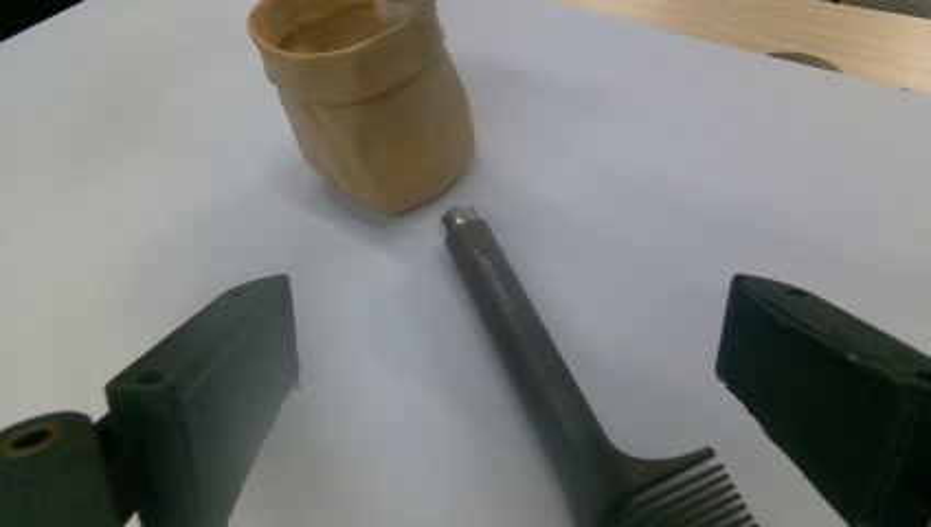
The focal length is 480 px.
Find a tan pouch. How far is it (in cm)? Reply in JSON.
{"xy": [365, 104], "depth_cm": 17.2}
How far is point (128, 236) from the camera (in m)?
0.237
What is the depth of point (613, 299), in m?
0.175
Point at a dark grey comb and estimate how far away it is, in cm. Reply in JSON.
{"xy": [550, 385], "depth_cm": 15.1}
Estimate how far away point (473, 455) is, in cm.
15.2
